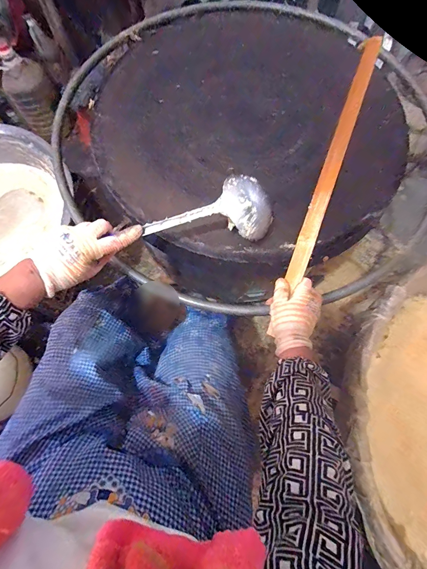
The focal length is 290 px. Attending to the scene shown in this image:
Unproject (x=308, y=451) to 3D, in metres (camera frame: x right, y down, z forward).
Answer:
(0.107, 0.188, 0.329)

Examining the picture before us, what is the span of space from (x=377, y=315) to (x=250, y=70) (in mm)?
591

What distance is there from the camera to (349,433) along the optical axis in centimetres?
50.6

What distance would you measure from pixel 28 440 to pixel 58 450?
4.7 centimetres

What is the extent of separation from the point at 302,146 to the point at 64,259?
493 millimetres

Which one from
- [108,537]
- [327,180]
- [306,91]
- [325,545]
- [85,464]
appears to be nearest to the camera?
[108,537]

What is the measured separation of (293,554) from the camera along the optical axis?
0.800ft

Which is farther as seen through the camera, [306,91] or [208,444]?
[306,91]

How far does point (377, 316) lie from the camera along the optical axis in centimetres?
56.2

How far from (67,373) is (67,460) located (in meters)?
0.128

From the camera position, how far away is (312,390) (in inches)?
15.31

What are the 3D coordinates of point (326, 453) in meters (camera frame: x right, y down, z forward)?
(0.126, 0.189, 0.327)

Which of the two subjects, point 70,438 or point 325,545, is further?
point 70,438

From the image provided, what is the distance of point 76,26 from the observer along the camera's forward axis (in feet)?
3.409

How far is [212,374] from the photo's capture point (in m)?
0.514

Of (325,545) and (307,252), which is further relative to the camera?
(307,252)

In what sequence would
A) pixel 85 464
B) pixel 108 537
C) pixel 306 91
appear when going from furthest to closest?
pixel 306 91
pixel 85 464
pixel 108 537

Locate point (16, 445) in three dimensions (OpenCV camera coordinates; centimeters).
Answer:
(-28.0, 22.9, 41.4)

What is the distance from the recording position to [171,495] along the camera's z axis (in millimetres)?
397

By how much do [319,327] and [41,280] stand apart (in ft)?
2.800

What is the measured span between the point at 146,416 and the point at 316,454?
0.272m

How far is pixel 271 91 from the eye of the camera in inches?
24.89

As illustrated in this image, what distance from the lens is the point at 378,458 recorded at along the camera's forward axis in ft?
2.052
